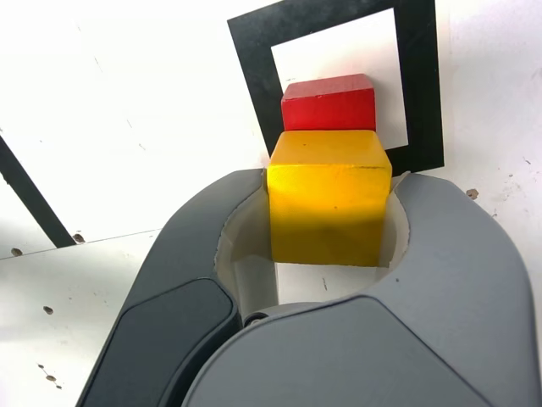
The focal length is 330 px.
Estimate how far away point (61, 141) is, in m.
0.214
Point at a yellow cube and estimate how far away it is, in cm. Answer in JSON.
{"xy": [328, 175], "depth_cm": 10.2}
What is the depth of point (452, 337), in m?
0.054
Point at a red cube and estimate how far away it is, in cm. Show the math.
Pixel: (332, 103)
Opposite edges: (281, 102), (374, 102)
Size in pixels = 374 - 281 = 93 px
Actual size ≈ 4.0 cm
Distance from the camera = focal length * actual size / size in pixels = 330 * 4.0 / 93 = 14.2 cm
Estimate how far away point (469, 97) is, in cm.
17.2
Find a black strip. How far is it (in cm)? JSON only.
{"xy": [12, 170], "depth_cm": 23.1}
